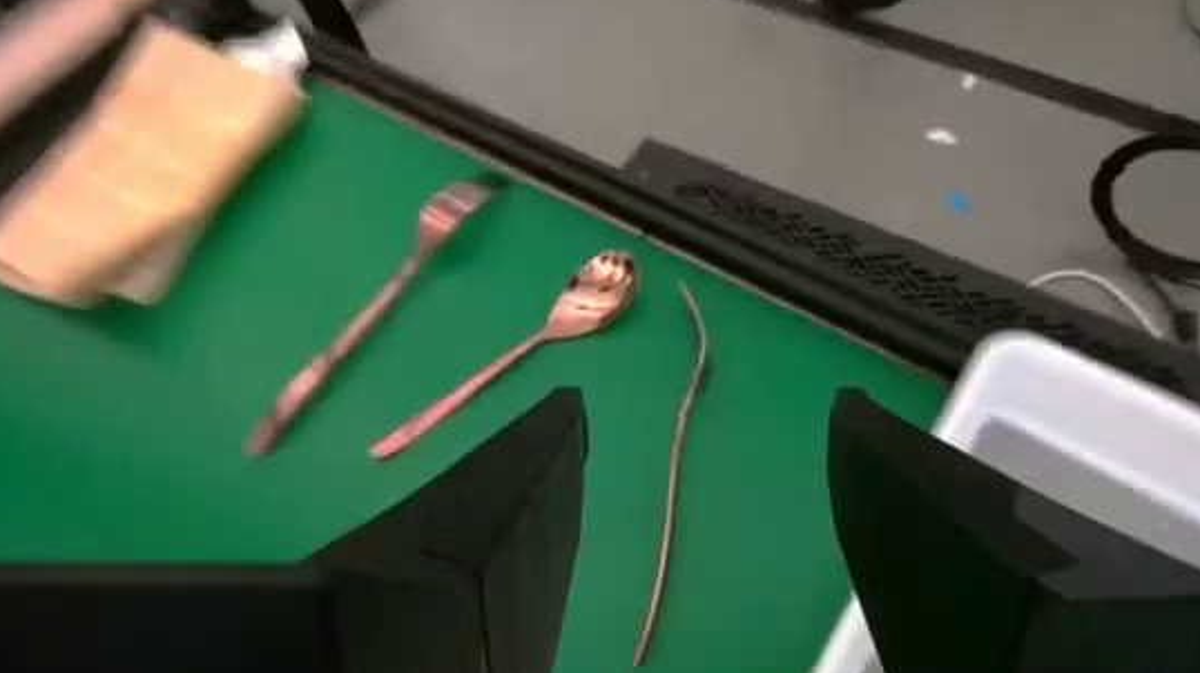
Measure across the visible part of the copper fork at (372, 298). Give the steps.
Actual span ≈ 19.0 cm
Opposite edges: (249, 438), (482, 174)
Apparent span = √((482 − 249)² + (438 − 174)²) = 352 px
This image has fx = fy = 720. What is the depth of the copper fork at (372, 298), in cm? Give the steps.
Distance from the camera = focal length × actual span / apparent span = 720 × 19.0 / 352 = 38.9 cm
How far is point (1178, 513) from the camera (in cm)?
29.3
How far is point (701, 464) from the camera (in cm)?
33.2
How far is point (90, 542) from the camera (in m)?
0.345
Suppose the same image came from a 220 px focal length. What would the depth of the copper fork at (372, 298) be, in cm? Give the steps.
Distance from the camera = focal length × actual span / apparent span = 220 × 19.0 / 352 = 11.9 cm
